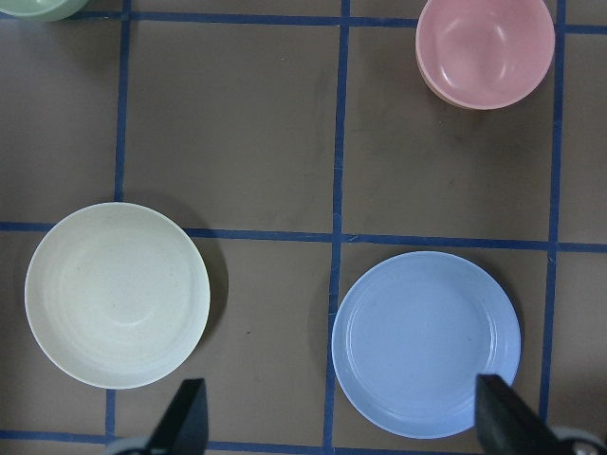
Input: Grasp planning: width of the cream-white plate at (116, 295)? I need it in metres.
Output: 0.200 metres
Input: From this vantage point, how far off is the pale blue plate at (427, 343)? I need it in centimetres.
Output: 48.9 centimetres
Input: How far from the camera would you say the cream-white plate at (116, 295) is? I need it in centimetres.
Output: 49.4 centimetres
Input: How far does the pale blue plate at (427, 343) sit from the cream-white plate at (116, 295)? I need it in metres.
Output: 0.351 metres
